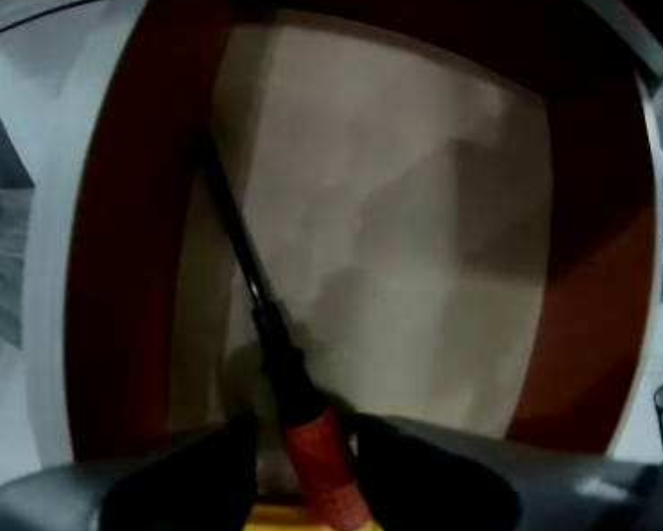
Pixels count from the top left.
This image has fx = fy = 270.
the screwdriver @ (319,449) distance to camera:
9.2 cm
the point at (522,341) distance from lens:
12.2 cm
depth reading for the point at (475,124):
11.9 cm
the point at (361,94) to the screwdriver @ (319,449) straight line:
14.8 cm
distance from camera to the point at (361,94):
10.9 cm
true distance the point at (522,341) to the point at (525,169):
8.7 cm
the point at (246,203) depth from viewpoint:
10.1 cm
